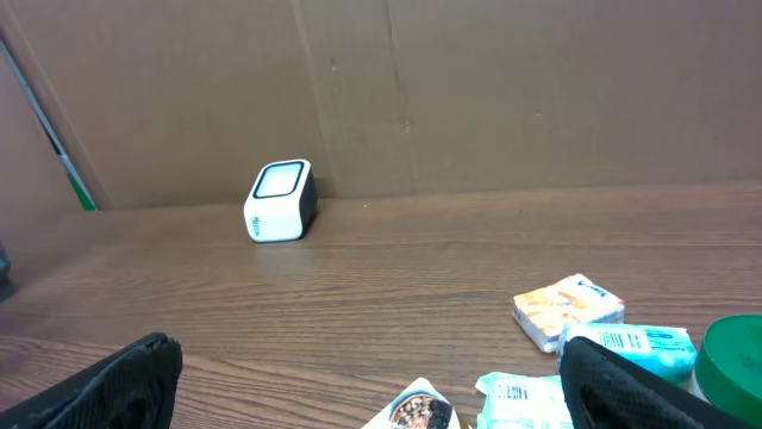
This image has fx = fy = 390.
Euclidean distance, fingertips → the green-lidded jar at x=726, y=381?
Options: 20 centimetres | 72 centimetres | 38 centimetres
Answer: 20 centimetres
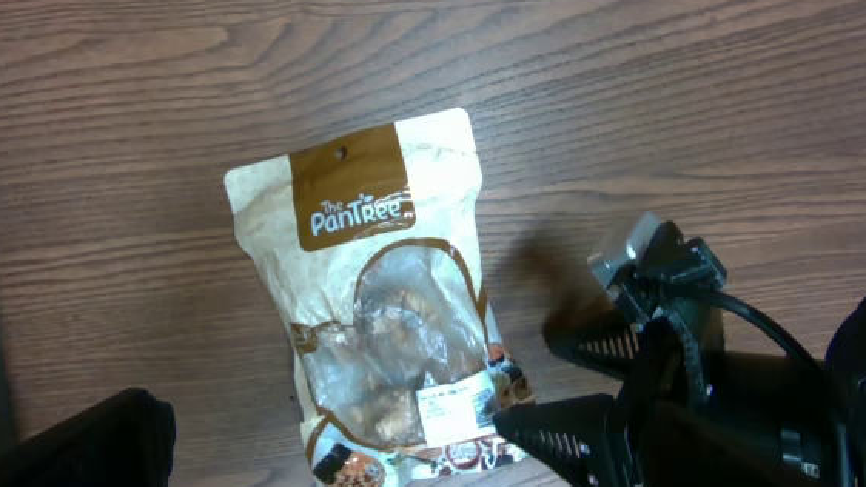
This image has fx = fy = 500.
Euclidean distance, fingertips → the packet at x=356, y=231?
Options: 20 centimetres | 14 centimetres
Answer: 20 centimetres
